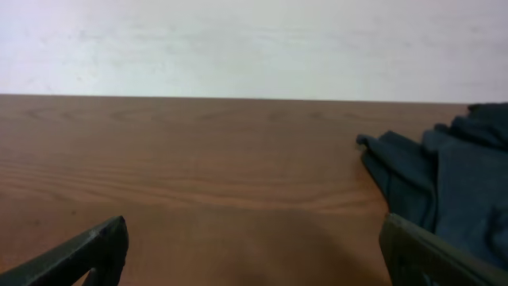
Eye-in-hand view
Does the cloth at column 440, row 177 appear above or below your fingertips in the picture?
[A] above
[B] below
A

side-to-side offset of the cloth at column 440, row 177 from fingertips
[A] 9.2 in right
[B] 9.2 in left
A

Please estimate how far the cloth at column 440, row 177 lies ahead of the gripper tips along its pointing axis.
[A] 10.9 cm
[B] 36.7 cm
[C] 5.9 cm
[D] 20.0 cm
D

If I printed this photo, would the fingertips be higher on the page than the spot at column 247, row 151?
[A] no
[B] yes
A

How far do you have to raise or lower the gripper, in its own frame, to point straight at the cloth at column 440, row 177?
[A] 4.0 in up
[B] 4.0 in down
B

